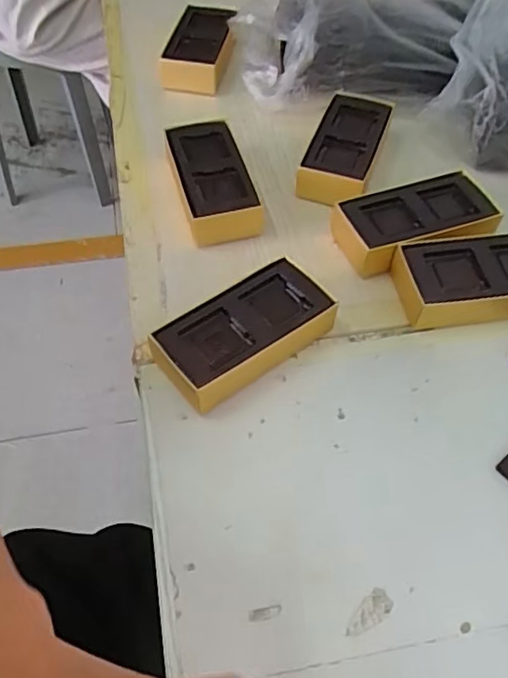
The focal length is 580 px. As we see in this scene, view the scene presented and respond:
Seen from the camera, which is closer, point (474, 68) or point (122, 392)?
point (474, 68)

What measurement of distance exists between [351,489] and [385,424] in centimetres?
4.9

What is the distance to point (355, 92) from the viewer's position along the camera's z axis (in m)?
0.534

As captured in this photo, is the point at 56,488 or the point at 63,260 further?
the point at 63,260

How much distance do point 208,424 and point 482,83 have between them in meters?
0.349

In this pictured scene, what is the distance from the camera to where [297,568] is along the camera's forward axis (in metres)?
0.316

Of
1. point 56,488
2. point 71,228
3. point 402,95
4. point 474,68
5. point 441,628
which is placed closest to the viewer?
point 441,628

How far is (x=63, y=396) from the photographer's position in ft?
4.101

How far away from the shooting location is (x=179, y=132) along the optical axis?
480mm

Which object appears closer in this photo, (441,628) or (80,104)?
(441,628)

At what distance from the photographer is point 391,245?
0.410 m

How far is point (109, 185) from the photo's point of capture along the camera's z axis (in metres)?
1.761

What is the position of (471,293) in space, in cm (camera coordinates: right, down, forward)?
(14.7, -3.1, 39.5)

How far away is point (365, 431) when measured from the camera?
36.4 cm

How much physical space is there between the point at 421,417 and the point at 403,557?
0.089m

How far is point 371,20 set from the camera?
0.512 m

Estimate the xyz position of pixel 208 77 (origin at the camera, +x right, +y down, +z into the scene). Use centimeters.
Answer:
(-4.4, -25.7, 56.3)

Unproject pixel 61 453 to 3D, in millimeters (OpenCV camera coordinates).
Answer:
(-392, 233, 1171)

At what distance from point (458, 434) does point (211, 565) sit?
17.0cm

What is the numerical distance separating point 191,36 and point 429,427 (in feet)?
1.502

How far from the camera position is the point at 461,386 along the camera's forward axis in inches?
15.13

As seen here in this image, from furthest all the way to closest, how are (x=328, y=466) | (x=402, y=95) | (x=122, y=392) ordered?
(x=122, y=392) > (x=402, y=95) > (x=328, y=466)

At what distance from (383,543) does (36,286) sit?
4.191 ft
